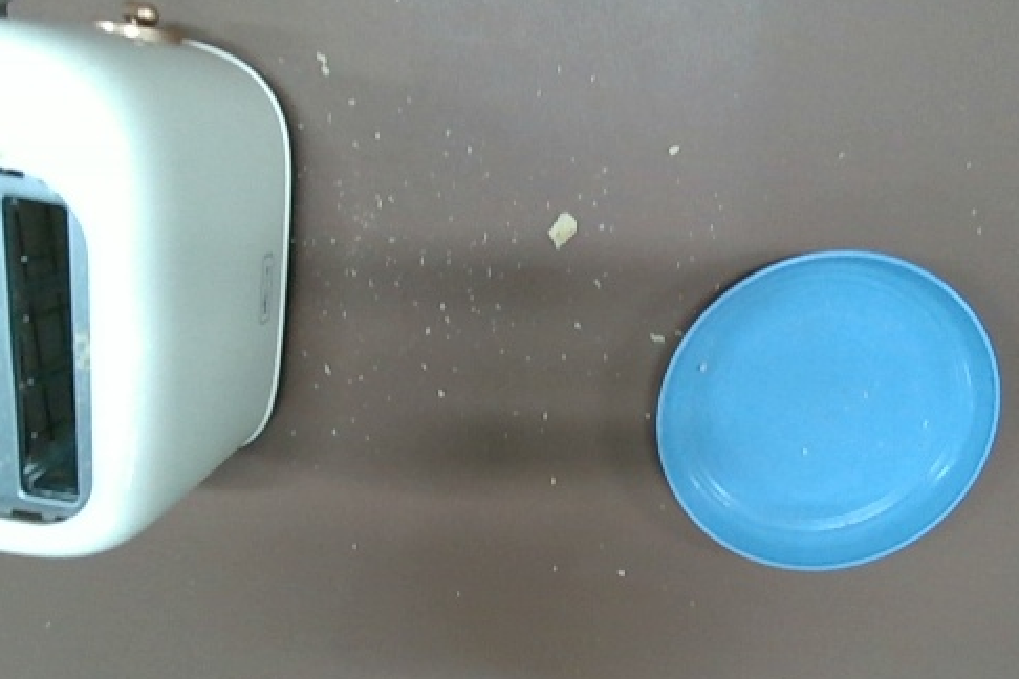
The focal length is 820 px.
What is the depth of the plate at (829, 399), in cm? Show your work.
True size ≈ 19.9 cm
Edges: (657, 410), (996, 410)
Size in the image = 996 - 657 = 339 px
Distance = focal length · true size / size in the image = 820 · 19.9 / 339 = 48.1 cm
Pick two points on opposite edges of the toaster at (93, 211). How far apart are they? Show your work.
True size ≈ 22.1 cm
Edges: (93, 26), (93, 552)
Size in the image = 552 - 26 = 526 px
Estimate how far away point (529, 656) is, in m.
0.560
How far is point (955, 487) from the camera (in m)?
0.488
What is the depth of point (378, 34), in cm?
42.9
